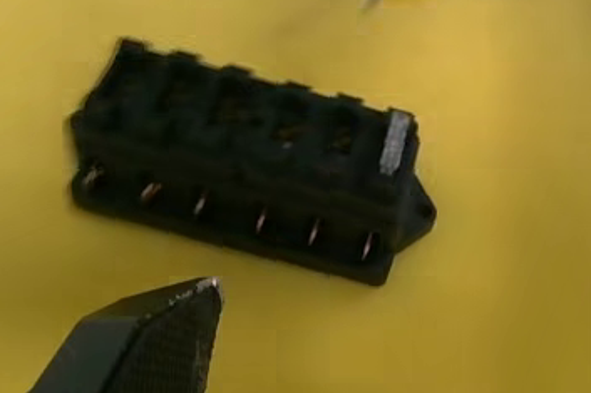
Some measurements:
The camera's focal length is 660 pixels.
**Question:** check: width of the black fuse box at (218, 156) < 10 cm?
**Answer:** Yes.

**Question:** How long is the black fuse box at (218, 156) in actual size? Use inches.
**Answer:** 4.0 in.

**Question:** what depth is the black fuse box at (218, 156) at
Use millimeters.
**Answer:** 165 mm.

